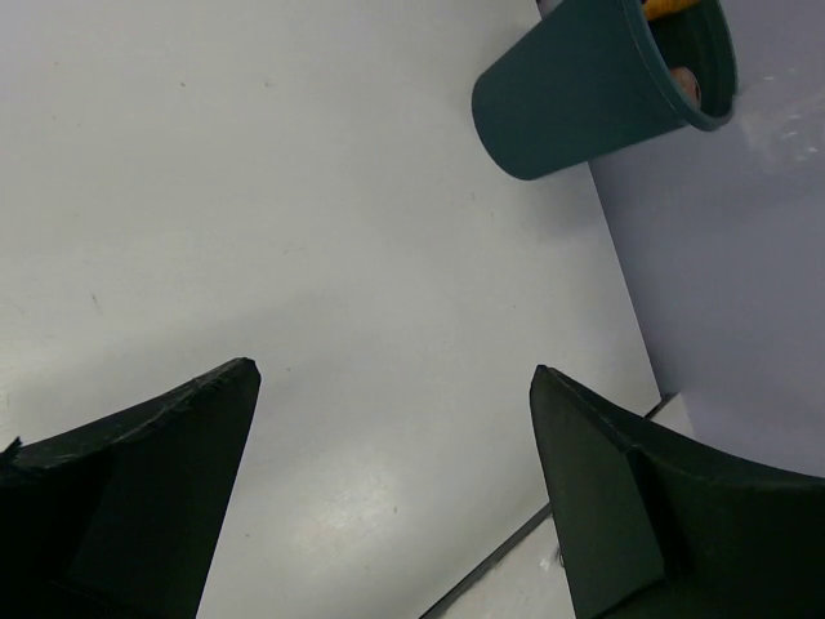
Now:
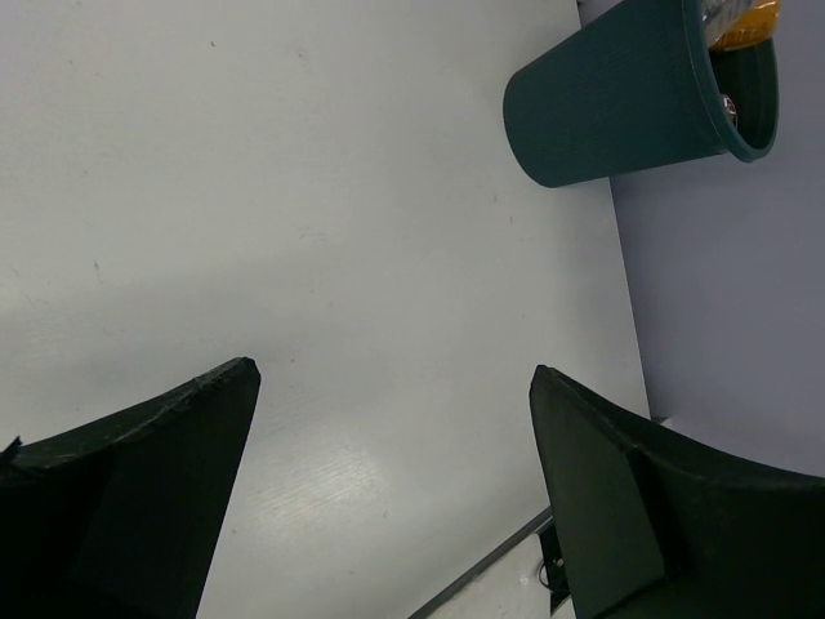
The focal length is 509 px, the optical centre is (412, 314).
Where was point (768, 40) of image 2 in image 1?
[719, 12]
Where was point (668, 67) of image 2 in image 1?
[617, 50]
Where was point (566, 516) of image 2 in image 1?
on the gripper
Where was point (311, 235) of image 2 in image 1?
[295, 250]
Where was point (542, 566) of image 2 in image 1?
[559, 552]
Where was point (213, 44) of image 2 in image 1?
[184, 84]
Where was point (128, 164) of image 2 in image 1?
[115, 203]
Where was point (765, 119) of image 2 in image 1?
[725, 88]
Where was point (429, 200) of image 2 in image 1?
[408, 205]
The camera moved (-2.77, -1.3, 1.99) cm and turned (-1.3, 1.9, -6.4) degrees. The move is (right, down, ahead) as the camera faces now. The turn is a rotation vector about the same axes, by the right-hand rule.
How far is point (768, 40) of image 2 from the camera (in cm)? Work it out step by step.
Same point in image 1: (719, 12)
Lens distortion: small
Without the rotation = (719, 12) rotated by (1.3, -1.9, 6.4) degrees = (732, 38)
Parallax in x = 732 - 768 = -36 px
Pixels from centre = 732 - 412 = 320 px
Depth = (focal length * move right - pixels from centre * move ahead) / parallax = (509 * (-2.77) - 320 * 1.99) / (-36) = (-1409.93 - 636.8) / (-36) = -2046.73 / (-36) = 56.9 cm
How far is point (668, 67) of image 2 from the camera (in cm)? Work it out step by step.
Same point in image 1: (617, 50)
Lens distortion: small
Without the rotation = (617, 50) rotated by (1.3, -1.9, 6.4) degrees = (628, 63)
Parallax in x = 628 - 668 = -40 px
Pixels from centre = 628 - 412 = 216 px
Depth = (focal length * move right - pixels from centre * move ahead) / parallax = (509 * (-2.77) - 216 * 1.99) / (-40) = (-1409.93 - 429.84) / (-40) = -1839.77 / (-40) = 46.0 cm
